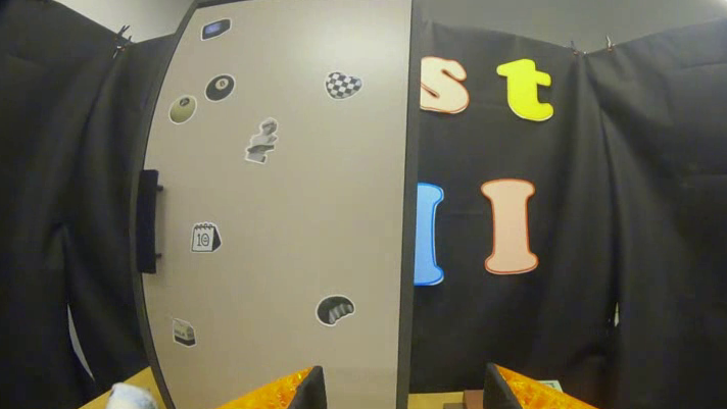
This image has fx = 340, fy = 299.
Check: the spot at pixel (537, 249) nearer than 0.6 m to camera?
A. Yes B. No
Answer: B
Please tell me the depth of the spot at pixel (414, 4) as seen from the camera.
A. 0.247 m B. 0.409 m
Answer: B
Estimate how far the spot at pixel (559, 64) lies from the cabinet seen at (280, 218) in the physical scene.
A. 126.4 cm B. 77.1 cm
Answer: A
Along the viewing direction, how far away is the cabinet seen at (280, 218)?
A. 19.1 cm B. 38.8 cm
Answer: B
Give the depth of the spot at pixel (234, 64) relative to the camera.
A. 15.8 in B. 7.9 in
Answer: A
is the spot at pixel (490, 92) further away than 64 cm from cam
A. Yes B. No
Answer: A
